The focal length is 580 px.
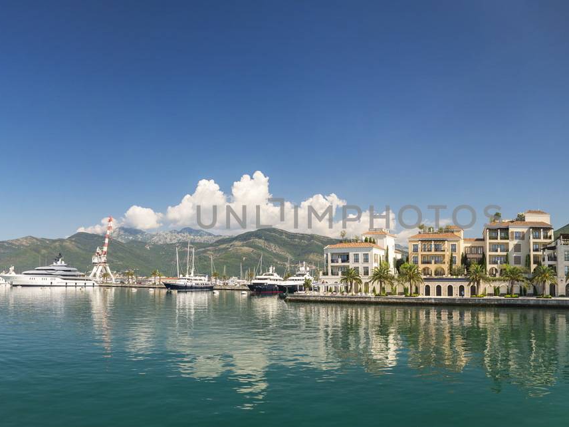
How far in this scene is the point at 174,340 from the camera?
48.8 m

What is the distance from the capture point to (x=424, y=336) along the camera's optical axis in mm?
50716

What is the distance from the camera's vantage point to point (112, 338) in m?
50.7

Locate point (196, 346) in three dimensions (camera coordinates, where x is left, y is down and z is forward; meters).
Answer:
(6.61, 10.14, 45.27)

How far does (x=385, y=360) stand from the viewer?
38.1m

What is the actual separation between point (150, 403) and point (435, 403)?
12988mm

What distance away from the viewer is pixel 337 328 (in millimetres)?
59594

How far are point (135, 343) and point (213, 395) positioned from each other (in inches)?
831

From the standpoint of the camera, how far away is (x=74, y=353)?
42501mm

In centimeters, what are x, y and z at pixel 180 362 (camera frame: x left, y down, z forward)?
(648, 941, 3762)

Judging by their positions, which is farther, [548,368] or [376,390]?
[548,368]

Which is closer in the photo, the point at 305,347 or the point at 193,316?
the point at 305,347

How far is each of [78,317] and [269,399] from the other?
5280 centimetres

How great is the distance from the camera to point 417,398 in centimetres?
2703

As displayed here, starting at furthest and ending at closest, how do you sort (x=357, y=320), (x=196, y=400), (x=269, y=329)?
(x=357, y=320)
(x=269, y=329)
(x=196, y=400)

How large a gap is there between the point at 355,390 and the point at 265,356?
11.7m

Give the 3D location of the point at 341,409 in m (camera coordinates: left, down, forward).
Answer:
(-2.57, 8.63, 25.42)

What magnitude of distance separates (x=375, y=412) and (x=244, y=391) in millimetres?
7075

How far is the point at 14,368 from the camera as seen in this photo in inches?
1427

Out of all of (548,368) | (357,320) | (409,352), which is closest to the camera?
(548,368)

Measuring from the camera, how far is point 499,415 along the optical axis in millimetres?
23875

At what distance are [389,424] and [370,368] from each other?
1209cm

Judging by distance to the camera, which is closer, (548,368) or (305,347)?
(548,368)
